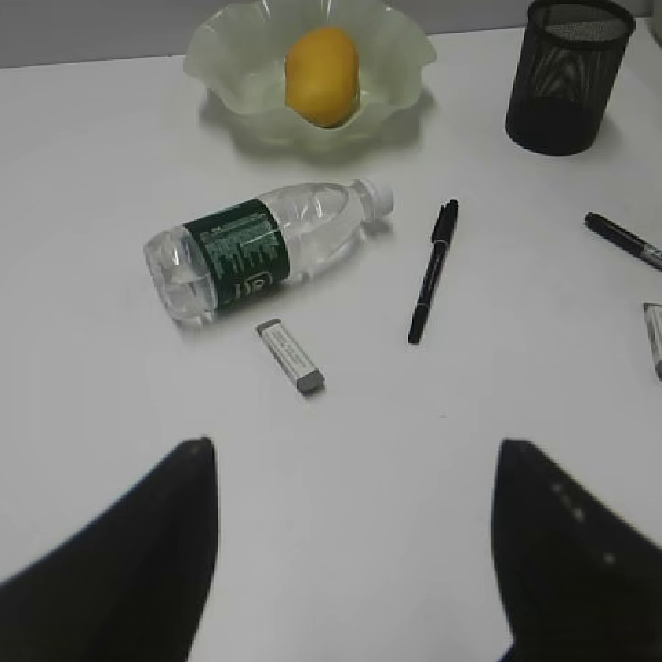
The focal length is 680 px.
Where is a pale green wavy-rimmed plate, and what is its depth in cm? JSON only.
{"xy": [242, 62], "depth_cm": 62.3}
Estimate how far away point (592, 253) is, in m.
0.498
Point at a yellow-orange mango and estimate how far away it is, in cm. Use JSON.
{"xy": [320, 77], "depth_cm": 55.3}
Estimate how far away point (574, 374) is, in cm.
42.6
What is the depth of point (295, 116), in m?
0.508
